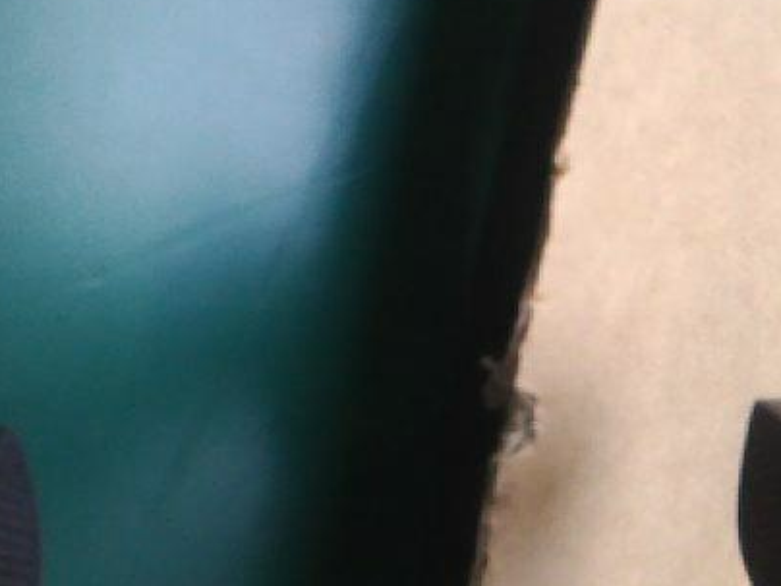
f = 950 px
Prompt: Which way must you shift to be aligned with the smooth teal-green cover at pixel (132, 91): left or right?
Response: left

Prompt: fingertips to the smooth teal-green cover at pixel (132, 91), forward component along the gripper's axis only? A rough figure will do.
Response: 3 centimetres

